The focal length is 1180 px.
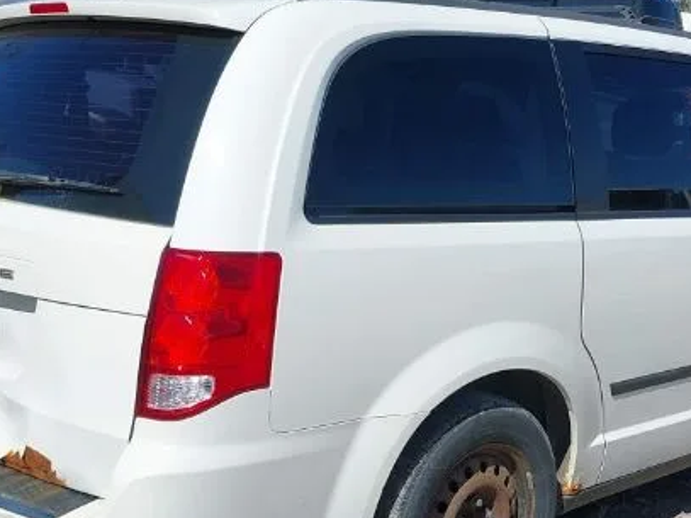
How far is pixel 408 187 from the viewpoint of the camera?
3274mm

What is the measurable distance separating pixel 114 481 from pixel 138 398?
0.71 feet

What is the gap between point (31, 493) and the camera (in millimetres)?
3063

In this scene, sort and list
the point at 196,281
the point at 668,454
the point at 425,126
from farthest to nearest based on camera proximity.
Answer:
the point at 668,454, the point at 425,126, the point at 196,281

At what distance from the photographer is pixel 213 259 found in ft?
9.31

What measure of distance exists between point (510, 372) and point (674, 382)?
89 centimetres

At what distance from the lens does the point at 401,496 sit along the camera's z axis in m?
3.25

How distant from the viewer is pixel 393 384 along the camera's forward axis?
10.3ft

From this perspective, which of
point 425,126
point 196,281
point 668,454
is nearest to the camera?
point 196,281

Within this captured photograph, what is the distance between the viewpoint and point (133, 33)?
3305 millimetres

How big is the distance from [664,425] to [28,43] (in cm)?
245

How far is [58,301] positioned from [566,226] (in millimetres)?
1543

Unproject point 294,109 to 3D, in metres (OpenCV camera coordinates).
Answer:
(-0.13, -0.37, 3.02)

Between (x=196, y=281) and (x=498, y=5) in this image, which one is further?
(x=498, y=5)

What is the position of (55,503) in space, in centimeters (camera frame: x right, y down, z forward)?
(-73, 62, 299)

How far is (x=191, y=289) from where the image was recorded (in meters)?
2.82

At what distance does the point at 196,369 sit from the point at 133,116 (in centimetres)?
74

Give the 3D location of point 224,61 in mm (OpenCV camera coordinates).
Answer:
(-300, -492, 3039)

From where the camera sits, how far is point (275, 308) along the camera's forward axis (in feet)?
9.47

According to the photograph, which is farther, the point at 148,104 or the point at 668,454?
the point at 668,454

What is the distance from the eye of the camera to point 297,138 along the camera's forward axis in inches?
119

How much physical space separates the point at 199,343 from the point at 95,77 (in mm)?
922

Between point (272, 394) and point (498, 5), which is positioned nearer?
point (272, 394)
